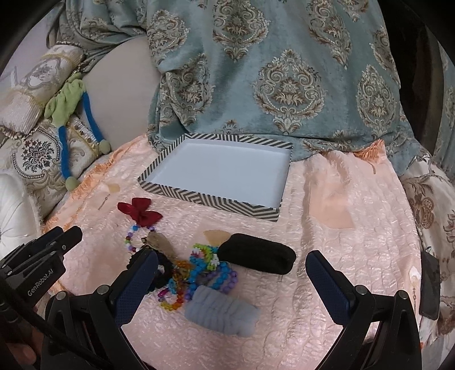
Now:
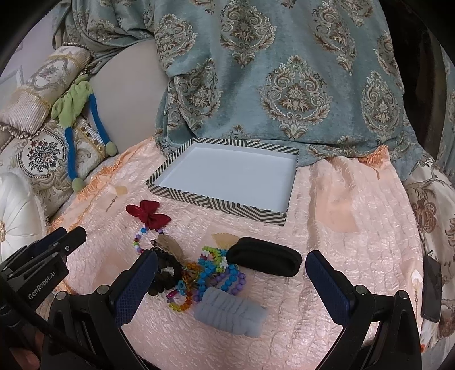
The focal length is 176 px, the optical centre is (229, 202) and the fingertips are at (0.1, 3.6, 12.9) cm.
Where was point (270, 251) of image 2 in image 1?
[263, 248]
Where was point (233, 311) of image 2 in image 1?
[224, 310]
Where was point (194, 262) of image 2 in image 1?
[185, 260]
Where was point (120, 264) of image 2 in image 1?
[112, 263]
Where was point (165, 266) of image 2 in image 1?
[158, 264]
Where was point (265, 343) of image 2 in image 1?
[258, 343]
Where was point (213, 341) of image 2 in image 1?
[205, 340]
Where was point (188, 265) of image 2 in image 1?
[178, 263]
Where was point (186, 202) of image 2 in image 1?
[178, 199]
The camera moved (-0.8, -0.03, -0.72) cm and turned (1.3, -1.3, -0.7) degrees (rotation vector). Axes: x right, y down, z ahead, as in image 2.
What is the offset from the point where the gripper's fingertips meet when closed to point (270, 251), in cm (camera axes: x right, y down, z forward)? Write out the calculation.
In image 1: (263, 248)
Lens distortion: small
With the camera's turn undone = (263, 248) rotated by (-1.3, 1.3, 0.7) degrees = (267, 253)
Shift in x = 267 - 270 = -3 px, too small to triangulate
Depth by eye ≈ 23.5 cm
Right of the camera ≈ 5.9 cm
Down from the camera ≈ 6.9 cm
From the fingertips = (right, down, depth) - fingertips = (5.9, 6.9, 23.5) - (0.1, 3.6, 12.9) = (5.8, 3.3, 10.6) cm
If I closed now, would that point be between the fingertips? no
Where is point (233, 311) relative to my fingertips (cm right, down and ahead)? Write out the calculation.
In image 1: (224, 310)
Lens distortion: too large to triangulate
Depth by eye ≈ 17.4 cm
Right of the camera ≈ 0.5 cm
Down from the camera ≈ 12.5 cm
From the fingertips = (right, down, depth) - fingertips = (0.5, 12.5, 17.4) - (0.1, 3.6, 12.9) = (0.4, 8.9, 4.5) cm
If I closed now, would that point be between the fingertips? no
